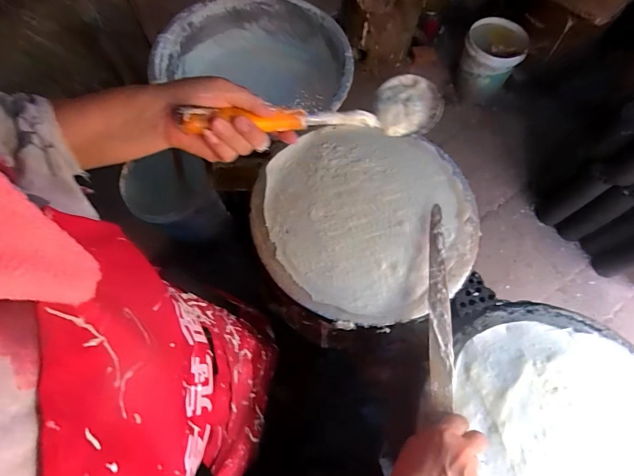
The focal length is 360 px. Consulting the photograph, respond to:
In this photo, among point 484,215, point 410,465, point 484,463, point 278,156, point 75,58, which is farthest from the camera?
point 484,215

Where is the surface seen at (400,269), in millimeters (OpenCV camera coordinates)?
(130, 49, 553)

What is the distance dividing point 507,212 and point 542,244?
0.653 feet

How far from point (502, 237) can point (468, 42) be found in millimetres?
873

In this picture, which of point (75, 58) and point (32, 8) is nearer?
point (32, 8)

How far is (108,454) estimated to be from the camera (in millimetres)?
222

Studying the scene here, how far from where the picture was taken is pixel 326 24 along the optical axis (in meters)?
0.991

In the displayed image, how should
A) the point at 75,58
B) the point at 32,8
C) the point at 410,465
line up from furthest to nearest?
the point at 75,58 → the point at 32,8 → the point at 410,465

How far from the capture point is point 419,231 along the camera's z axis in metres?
0.569

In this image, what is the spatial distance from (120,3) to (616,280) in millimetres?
2171

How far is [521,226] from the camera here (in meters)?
1.473

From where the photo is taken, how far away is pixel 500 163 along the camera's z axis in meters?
1.618

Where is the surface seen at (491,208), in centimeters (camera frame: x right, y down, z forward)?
(77.4, -13.2, 156.4)

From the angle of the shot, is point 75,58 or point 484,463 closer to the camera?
point 484,463

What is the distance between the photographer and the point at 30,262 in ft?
0.616

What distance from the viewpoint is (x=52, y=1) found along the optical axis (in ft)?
3.842

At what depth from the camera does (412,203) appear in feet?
1.943

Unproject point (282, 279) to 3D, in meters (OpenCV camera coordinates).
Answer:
(-0.051, 0.063, 0.544)

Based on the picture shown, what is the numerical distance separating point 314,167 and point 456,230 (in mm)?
262

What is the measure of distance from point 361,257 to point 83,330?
391 millimetres

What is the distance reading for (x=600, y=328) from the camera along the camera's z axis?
20.29 inches

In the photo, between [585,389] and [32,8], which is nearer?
[585,389]

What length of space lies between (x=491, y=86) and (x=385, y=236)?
158.0 centimetres
